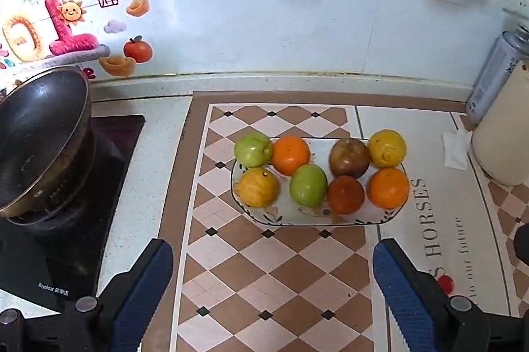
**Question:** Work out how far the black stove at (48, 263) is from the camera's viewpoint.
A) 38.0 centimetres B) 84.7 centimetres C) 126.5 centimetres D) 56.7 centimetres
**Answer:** A)

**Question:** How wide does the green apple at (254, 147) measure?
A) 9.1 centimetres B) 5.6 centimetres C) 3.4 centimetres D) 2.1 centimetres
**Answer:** B)

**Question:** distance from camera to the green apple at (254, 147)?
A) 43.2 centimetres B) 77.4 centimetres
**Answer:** A)

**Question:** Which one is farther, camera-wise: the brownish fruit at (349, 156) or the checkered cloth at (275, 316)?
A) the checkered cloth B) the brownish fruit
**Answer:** B)

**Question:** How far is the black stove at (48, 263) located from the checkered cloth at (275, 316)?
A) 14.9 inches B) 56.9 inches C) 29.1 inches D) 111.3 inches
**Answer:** A)

